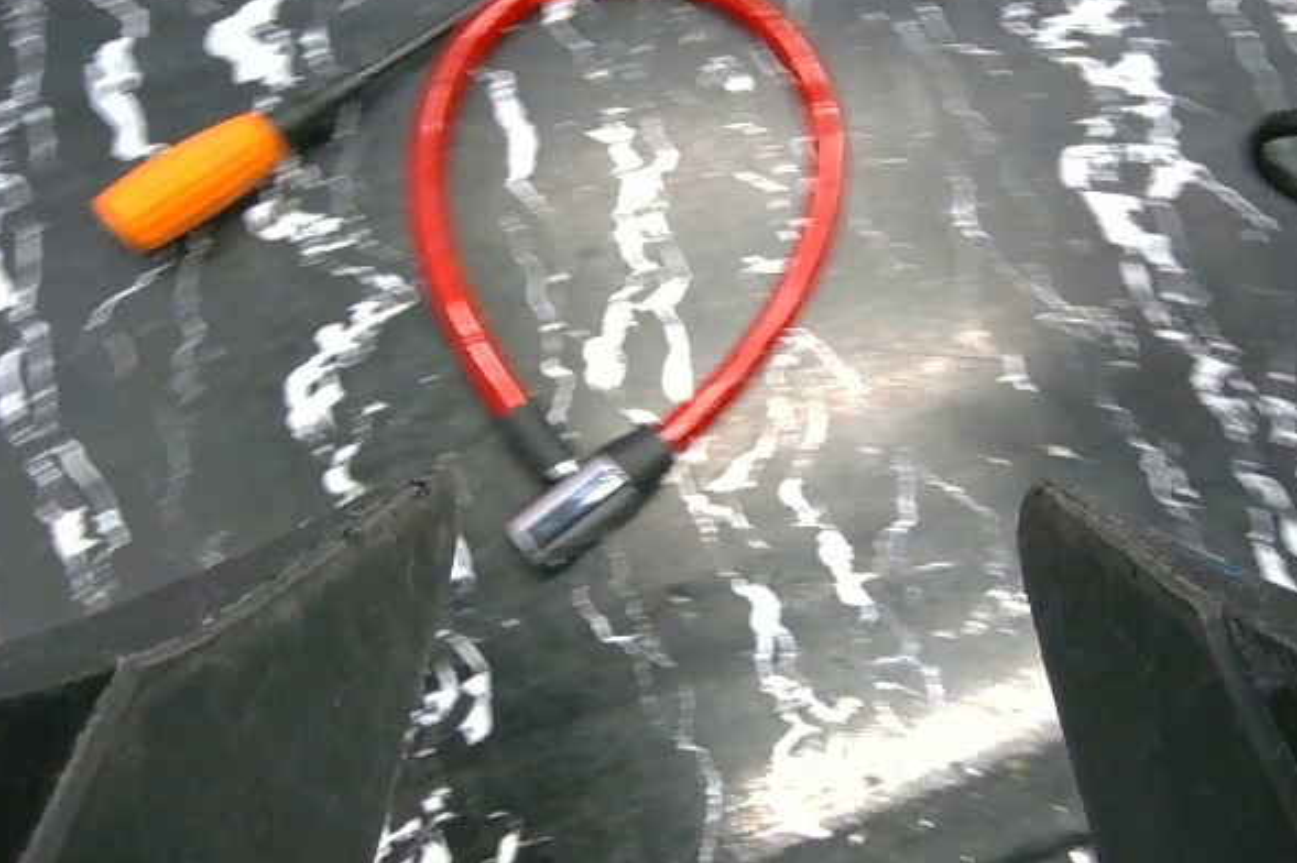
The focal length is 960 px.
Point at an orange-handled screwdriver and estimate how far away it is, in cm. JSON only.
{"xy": [205, 172], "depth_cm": 33.9}
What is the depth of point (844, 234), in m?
0.380
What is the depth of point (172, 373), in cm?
34.2
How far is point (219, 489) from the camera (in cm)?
33.4
